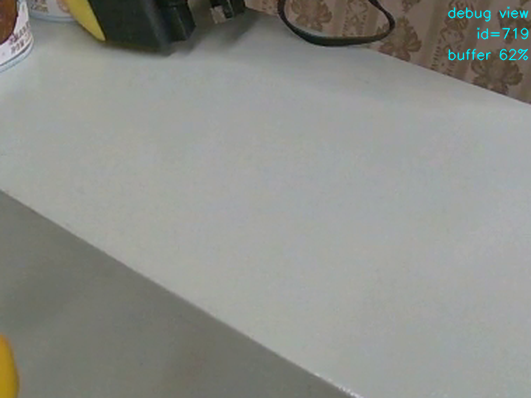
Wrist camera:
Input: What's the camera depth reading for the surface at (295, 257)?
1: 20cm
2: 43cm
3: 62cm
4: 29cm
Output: 1
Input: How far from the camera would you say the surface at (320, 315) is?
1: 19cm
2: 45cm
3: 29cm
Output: 1
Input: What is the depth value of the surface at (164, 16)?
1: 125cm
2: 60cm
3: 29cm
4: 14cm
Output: 3
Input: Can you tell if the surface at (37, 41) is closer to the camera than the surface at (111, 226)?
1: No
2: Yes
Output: 1
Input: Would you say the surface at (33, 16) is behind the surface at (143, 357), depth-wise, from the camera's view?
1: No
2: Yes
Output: 2
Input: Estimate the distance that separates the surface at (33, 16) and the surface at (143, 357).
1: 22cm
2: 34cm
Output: 1
